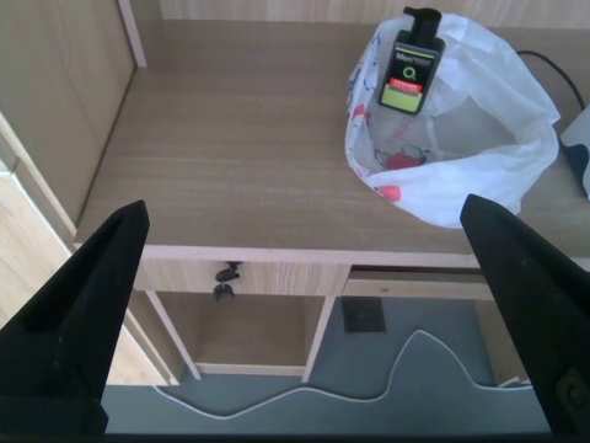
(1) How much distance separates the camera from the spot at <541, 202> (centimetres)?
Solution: 50.8
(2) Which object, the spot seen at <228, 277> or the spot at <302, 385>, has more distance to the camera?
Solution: spot at <302, 385>
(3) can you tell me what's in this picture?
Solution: a gripper is reaching over a wooden desk that has a white plastic bag with a dark pump bottle in it, with a drawer and a cable on the floor below.
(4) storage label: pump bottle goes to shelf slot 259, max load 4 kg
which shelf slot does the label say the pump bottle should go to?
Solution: the label says it goes to shelf slot 259.
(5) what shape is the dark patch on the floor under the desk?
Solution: roughly square
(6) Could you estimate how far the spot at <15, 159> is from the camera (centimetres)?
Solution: 34.4
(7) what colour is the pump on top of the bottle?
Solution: black
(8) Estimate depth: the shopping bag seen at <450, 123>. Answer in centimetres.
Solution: 56.6
